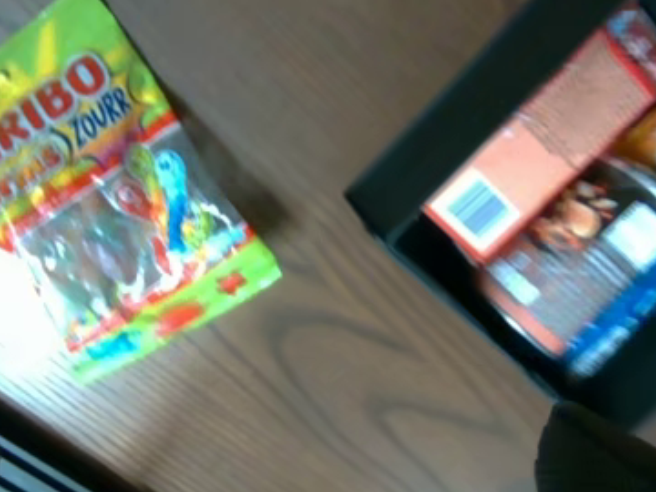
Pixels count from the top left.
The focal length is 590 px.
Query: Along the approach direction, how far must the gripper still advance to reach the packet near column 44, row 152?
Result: Something like 9 inches.
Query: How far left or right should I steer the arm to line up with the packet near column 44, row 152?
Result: Roughly 4 inches to the left.
